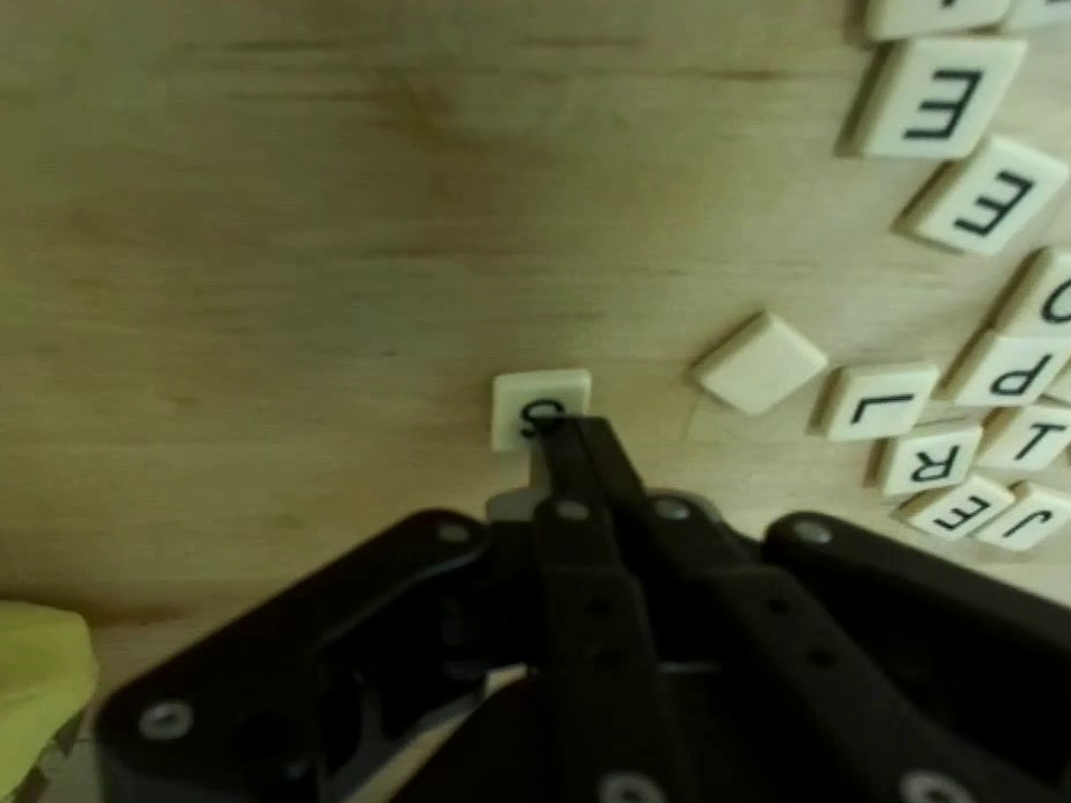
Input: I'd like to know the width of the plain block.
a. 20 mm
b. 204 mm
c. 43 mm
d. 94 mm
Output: a. 20 mm
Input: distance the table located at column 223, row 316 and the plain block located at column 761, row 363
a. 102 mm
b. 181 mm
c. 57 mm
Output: a. 102 mm
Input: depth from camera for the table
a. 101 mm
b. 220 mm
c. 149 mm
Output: c. 149 mm
